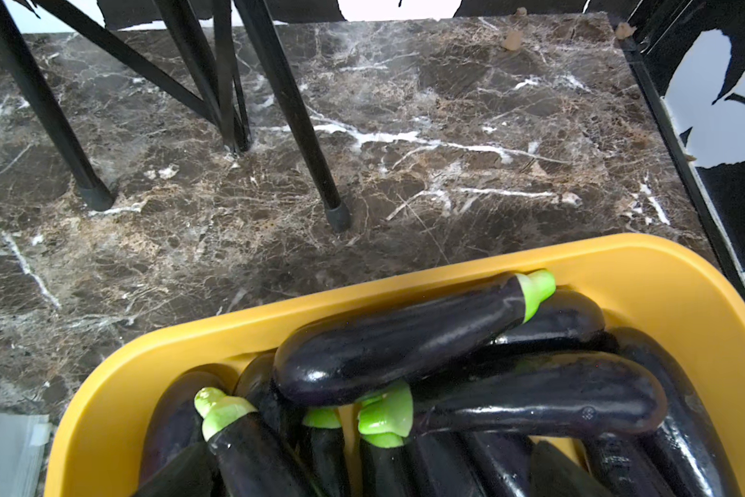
Operator: Along the gripper's pointing direction, how far is the fingertip plane from the yellow tray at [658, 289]?
Robot: about 115 mm
Operator: How far should I advance the hand so its fingertips are level with the eggplant at [344, 355]?
Robot: about 68 mm
Operator: side-to-side offset of the eggplant at [344, 355] from fingertips
Robot: 11 mm left
Operator: how much left or right till im lined up with the yellow tray
Robot: 182 mm right
